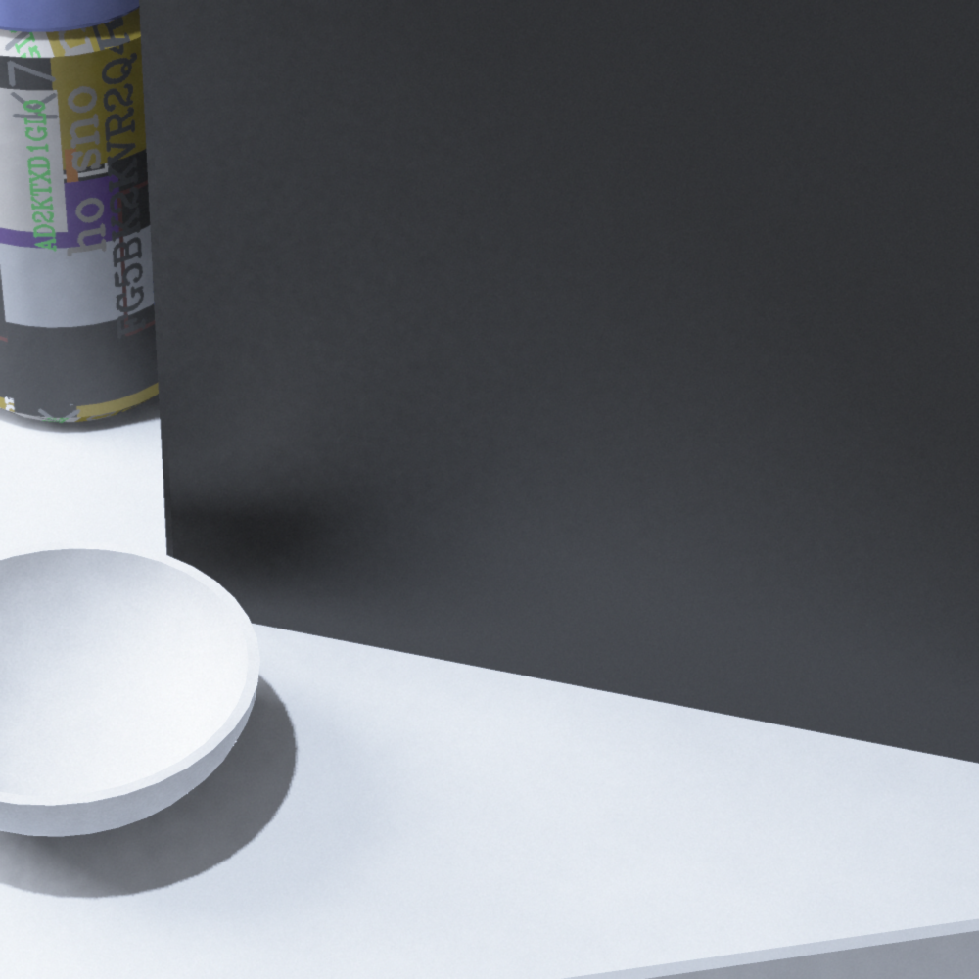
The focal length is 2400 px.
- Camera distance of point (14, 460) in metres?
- 0.717 metres
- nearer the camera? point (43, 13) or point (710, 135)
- point (710, 135)
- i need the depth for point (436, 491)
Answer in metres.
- 0.621 metres
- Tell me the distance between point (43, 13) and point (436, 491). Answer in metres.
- 0.169 metres
